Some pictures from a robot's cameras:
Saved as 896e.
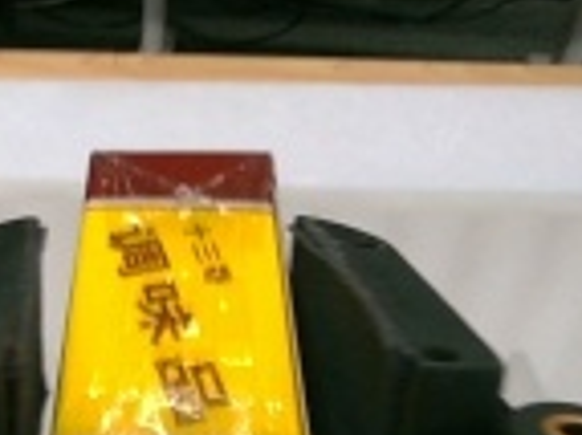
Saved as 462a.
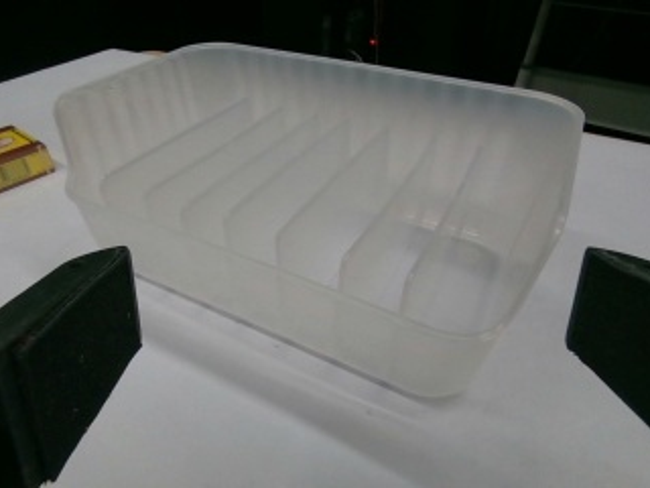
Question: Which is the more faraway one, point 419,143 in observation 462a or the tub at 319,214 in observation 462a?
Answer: point 419,143 in observation 462a

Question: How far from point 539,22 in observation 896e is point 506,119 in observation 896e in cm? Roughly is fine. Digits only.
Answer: 182

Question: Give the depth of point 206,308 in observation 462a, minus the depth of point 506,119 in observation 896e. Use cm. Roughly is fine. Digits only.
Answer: -15

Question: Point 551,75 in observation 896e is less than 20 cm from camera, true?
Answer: no

